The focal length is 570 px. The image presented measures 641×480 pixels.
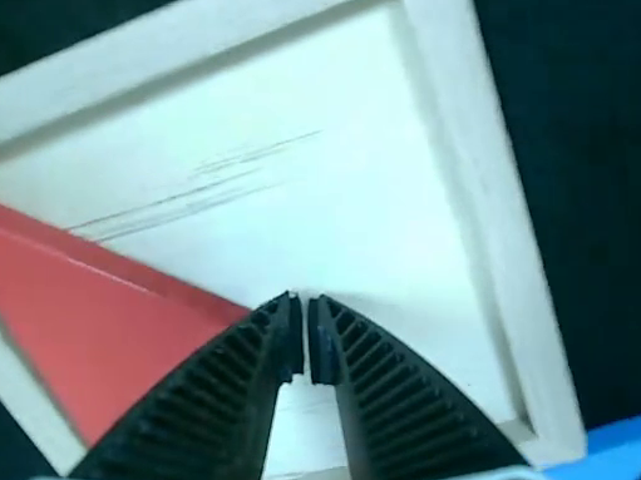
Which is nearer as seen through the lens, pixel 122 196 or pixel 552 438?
pixel 122 196

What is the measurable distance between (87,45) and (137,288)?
1.93 inches

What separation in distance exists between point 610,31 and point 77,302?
0.123 meters

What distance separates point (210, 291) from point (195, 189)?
0.024 meters

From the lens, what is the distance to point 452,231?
0.122 m

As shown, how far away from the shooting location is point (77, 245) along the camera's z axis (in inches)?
4.82

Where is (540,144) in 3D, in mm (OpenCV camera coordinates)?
(46, -20, 117)

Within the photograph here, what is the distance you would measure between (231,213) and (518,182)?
0.062 metres

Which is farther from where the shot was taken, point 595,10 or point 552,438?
point 552,438

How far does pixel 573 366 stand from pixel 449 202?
5.6 centimetres

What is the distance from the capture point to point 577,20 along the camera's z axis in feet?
0.360

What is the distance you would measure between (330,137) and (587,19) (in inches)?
2.17

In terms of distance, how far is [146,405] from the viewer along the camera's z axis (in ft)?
0.313

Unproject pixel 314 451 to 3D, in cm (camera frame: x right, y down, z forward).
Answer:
(-0.2, 5.4, 14.6)

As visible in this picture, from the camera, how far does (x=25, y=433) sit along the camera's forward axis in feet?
0.471

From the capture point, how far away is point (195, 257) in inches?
4.94

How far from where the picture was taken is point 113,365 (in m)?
0.131

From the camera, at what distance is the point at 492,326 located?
0.133m

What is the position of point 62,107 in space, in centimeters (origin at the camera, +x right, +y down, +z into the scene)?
(-4.8, -2.5, 10.9)

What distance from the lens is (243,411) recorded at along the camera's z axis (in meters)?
0.095

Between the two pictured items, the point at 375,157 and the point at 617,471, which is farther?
the point at 617,471
